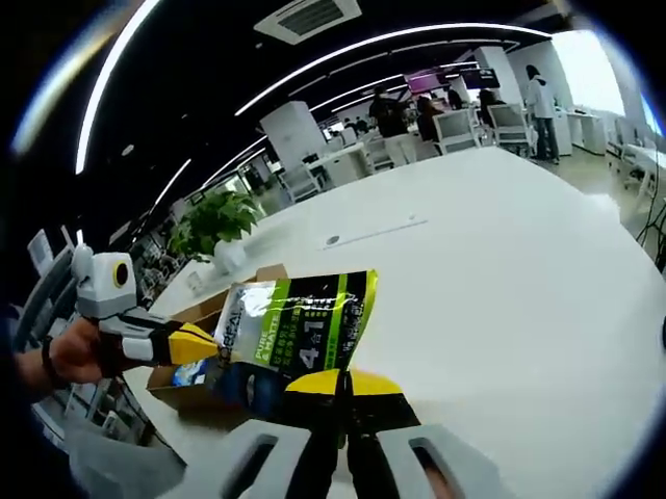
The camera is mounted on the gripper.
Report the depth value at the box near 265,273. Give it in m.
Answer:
~0.377 metres.
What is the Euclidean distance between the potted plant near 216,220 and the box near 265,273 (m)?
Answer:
~0.453 metres.
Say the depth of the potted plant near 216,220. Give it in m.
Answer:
~0.666 metres.
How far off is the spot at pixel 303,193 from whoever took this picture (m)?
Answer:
~3.326 metres.
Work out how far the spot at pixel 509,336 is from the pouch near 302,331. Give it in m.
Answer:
~0.221 metres.
